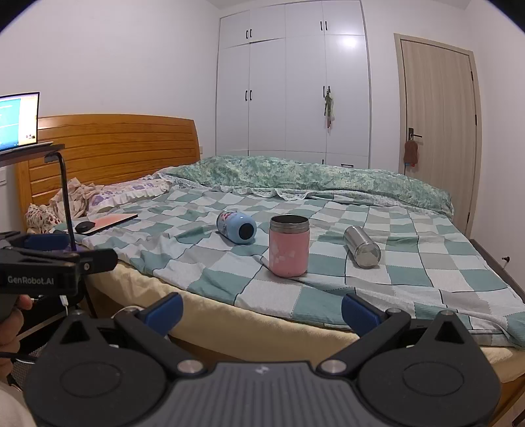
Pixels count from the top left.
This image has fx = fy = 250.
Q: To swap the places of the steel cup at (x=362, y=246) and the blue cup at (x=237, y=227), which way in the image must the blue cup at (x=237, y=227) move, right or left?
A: Right
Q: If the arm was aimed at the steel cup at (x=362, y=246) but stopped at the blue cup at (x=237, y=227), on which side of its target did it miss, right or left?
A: Left
